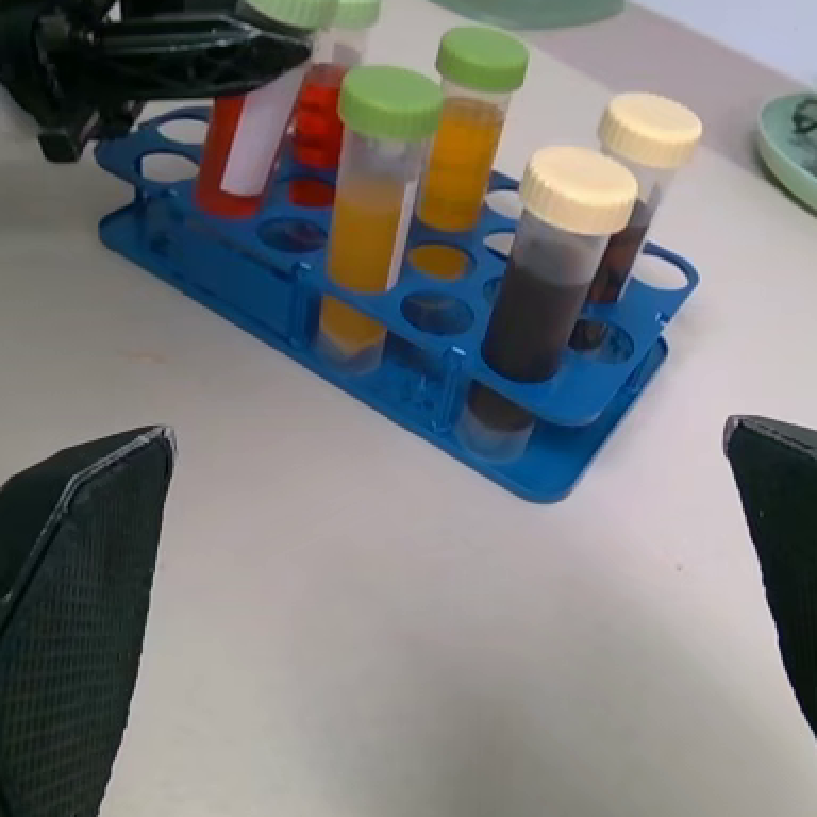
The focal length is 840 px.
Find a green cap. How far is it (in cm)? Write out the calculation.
Position in the image: (384, 101)
Endpoints: (339, 103), (441, 103)
Span in the image = 441 − 339 = 102 px
True span ≈ 3.4 cm
Distance = focal length × true span / span in the image = 840 × 3.4 / 102 = 28.0 cm
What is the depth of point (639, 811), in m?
0.23
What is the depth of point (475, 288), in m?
0.33
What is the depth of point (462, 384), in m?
0.31
